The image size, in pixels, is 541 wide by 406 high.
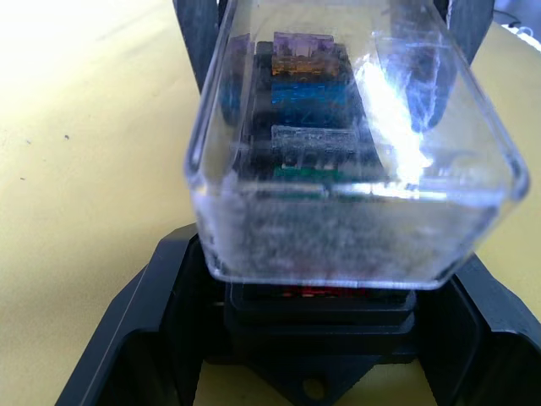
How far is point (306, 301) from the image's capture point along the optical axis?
6.6 cm

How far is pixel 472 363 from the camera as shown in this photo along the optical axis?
61mm

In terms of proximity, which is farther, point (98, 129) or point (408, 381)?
point (98, 129)

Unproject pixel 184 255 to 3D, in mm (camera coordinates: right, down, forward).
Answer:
(-18, 10, 69)

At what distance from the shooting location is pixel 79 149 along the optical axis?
0.135 m

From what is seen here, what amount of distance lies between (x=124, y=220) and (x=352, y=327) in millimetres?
79

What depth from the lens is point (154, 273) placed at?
65 millimetres

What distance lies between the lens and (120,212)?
0.365ft

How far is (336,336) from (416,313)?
20 mm

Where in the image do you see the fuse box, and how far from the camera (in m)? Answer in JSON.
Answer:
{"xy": [317, 317], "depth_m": 0.066}

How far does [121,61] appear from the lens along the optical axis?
185mm

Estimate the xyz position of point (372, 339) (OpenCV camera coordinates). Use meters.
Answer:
(0.021, 0.028, 0.069)

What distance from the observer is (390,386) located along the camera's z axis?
82 mm

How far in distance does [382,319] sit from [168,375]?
0.043 m

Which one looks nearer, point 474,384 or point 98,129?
point 474,384

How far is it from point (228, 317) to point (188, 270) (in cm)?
1.3

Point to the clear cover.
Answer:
(356, 144)

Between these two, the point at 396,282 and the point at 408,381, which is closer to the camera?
the point at 396,282

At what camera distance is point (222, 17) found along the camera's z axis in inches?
2.92
